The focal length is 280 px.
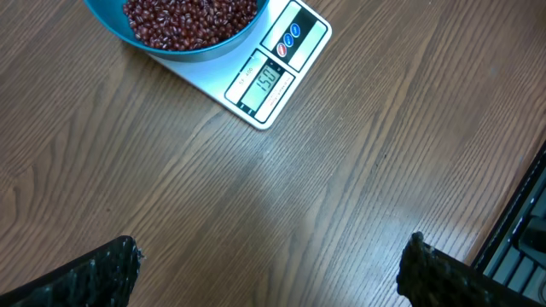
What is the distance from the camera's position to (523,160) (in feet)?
1.17

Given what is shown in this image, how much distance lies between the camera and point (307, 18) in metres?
0.32

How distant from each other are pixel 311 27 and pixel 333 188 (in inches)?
7.51

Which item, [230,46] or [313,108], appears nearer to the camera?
[230,46]

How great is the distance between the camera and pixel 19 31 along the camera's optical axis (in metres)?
0.31

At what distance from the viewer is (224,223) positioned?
1.043 feet

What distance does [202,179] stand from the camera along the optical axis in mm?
319

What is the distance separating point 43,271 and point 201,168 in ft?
0.66

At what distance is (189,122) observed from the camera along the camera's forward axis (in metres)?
0.32

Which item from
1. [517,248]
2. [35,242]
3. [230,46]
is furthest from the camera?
[517,248]

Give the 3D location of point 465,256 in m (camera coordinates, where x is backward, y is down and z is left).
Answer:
(-0.343, 0.127, -0.240)

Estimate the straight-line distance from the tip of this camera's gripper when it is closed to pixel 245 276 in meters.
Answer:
0.25

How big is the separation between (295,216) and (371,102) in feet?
0.55

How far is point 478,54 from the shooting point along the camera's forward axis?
359 mm

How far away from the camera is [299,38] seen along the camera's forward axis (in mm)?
321

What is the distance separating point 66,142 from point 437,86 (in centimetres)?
44.9

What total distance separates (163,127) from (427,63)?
0.34 meters

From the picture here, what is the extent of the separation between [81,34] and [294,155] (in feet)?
0.93

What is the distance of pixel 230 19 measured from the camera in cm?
27.2

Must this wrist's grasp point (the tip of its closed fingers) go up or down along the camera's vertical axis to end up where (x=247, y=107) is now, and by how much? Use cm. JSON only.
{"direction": "up", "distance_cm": 8.6}

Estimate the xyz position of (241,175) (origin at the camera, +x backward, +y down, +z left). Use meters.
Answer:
(-0.323, 0.024, 0.037)

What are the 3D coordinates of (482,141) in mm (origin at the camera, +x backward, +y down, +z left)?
(-353, -16, -268)

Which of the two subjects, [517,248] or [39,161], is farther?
[517,248]

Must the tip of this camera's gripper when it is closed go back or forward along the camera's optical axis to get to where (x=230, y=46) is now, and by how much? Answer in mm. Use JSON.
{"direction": "forward", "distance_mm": 168}

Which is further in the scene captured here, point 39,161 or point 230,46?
point 39,161

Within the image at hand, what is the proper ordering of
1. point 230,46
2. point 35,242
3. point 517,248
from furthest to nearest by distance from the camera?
point 517,248 > point 35,242 > point 230,46

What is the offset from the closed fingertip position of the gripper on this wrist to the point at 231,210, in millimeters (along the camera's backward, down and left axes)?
(-224, 31, 47)
